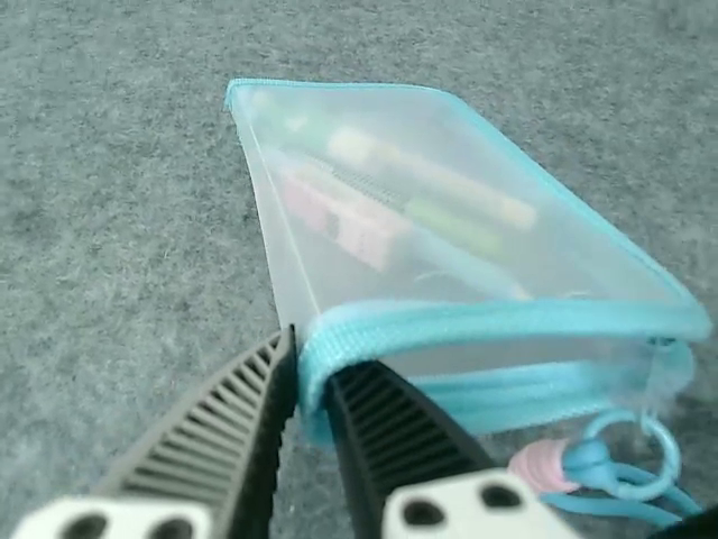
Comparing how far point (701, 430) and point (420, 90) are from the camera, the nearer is point (701, 430).
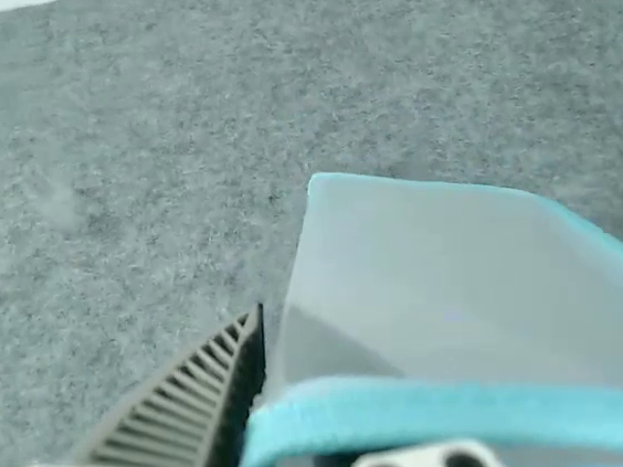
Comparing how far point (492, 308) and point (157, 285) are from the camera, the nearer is point (492, 308).
